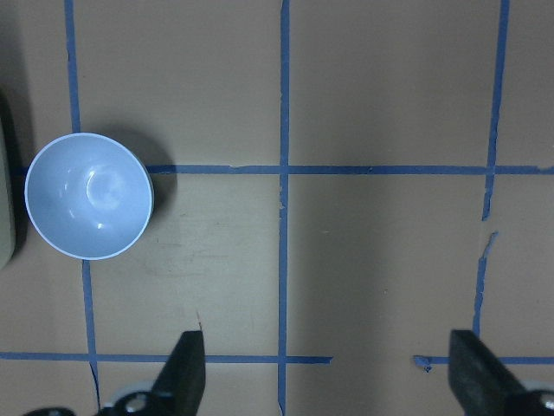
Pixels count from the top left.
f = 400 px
1. Grasp planning: width of the blue bowl in cm? Leave out the unit.
13.5
2. If I'm looking through this camera, how far away is the blue bowl in cm? Leave out the unit.
47.6
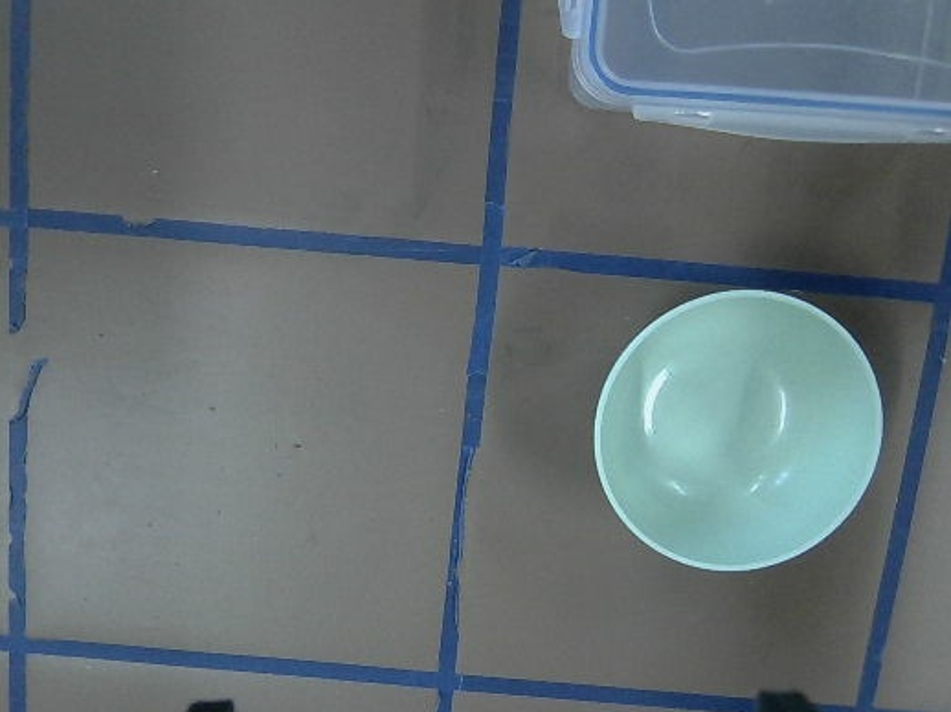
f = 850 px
3. Grasp planning: width of the green bowl in cm? Leave out the unit.
13.4
4. If I'm looking through this camera, how far away is the green bowl in cm? Leave out the unit.
44.9
